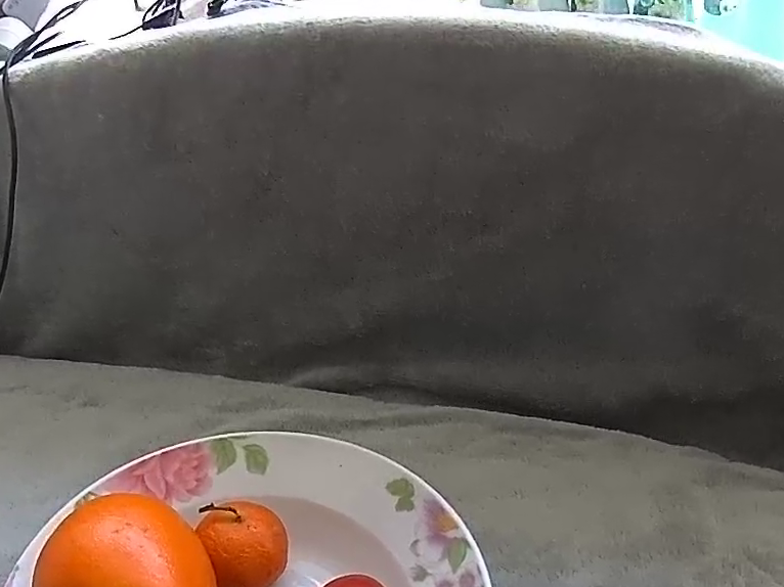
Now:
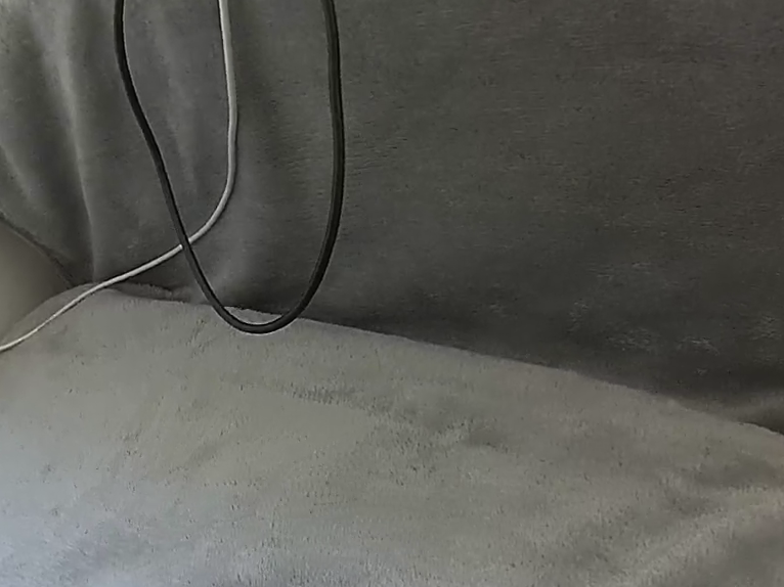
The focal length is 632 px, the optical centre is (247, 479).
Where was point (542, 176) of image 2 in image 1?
[128, 244]
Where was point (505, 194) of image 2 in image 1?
[111, 258]
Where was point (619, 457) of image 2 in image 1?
[169, 404]
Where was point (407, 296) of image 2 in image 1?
[73, 335]
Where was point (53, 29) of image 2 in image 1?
out of view
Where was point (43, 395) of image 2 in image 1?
out of view
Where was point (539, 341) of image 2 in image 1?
[151, 358]
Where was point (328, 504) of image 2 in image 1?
out of view
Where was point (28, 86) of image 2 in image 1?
out of view
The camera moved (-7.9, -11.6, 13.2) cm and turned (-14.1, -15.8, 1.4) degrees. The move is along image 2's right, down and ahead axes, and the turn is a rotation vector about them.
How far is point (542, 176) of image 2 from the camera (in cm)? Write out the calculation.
Same point in image 1: (128, 244)
Lens distortion: too large to triangulate
Depth by eye ≈ 17.3 cm
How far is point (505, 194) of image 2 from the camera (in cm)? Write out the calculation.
Same point in image 1: (111, 258)
Lens distortion: too large to triangulate
Depth by eye ≈ 18.8 cm
